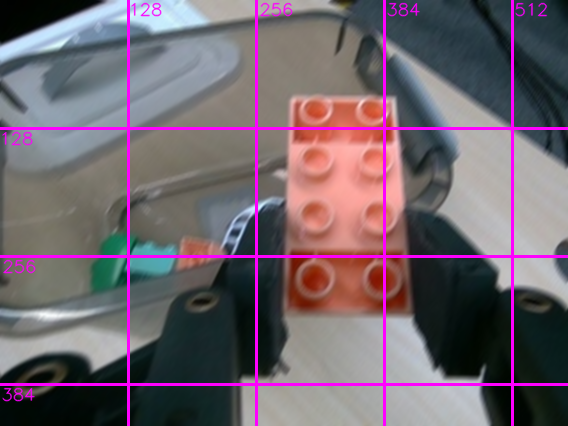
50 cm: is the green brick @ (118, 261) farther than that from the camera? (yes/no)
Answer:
no
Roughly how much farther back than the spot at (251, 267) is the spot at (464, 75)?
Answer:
about 123.3 cm
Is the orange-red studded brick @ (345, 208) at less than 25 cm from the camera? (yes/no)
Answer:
yes
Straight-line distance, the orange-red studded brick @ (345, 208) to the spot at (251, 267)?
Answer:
about 4.8 cm
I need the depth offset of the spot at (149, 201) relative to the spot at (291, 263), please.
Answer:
about 22.4 cm
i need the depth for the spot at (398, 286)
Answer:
about 9.5 cm
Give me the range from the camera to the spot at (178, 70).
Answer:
about 25.8 cm
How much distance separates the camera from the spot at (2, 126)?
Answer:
about 22.6 cm
